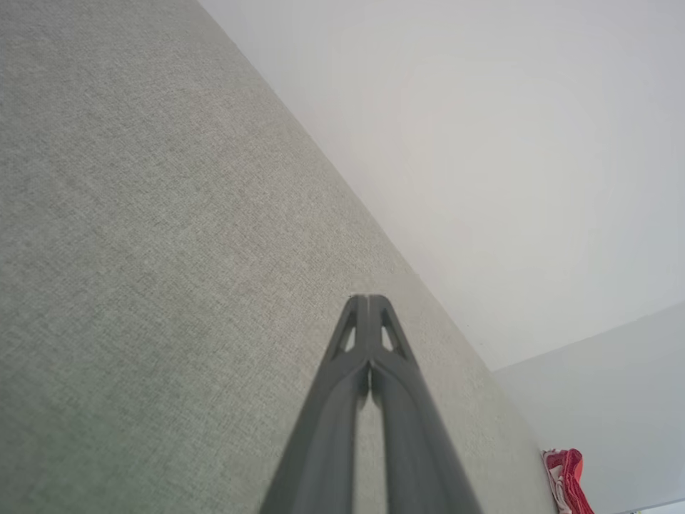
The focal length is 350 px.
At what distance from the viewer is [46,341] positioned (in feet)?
0.43

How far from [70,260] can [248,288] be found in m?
0.08

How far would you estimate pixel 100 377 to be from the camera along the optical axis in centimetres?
13.9

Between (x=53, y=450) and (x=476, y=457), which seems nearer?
(x=53, y=450)

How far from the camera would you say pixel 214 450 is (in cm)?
15.9

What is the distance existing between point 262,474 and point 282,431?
21 mm

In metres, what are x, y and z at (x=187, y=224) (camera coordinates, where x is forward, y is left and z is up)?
(0.198, 0.085, 0.018)

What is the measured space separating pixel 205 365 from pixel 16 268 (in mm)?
81

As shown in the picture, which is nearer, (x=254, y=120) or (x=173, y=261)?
(x=173, y=261)

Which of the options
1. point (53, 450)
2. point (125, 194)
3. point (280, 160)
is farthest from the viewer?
point (280, 160)

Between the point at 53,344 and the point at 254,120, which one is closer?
the point at 53,344

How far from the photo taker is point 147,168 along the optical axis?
196mm

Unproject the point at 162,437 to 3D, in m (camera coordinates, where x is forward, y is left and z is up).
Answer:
(0.146, 0.072, -0.073)

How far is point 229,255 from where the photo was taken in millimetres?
209

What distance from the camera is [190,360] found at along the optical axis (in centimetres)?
16.7

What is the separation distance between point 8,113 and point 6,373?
4.46 inches

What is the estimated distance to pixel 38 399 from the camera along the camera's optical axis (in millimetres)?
123

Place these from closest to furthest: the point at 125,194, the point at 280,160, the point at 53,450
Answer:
1. the point at 53,450
2. the point at 125,194
3. the point at 280,160

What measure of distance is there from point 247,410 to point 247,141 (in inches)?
7.83

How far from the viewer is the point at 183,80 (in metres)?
0.26

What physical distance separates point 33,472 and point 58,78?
0.597 feet

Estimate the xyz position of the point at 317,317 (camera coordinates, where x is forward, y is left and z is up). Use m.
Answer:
(0.239, 0.017, -0.041)

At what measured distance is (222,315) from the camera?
0.617 ft
